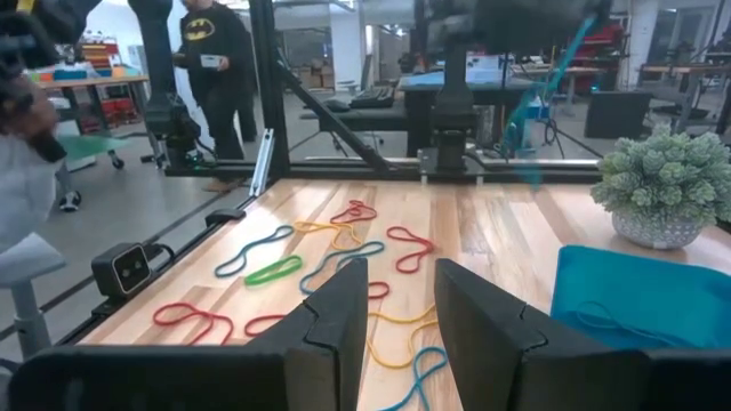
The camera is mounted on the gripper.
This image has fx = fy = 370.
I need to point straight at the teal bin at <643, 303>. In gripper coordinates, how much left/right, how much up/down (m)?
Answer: right 0.251 / down 0.150
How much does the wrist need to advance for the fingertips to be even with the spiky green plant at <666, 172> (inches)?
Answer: 11.7
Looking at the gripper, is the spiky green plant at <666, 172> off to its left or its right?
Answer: right
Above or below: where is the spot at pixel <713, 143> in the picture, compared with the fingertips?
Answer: above
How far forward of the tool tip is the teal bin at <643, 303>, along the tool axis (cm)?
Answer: 19.8
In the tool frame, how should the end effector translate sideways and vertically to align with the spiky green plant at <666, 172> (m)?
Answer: right 0.320 / down 0.050
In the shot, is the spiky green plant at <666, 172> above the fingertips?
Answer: yes
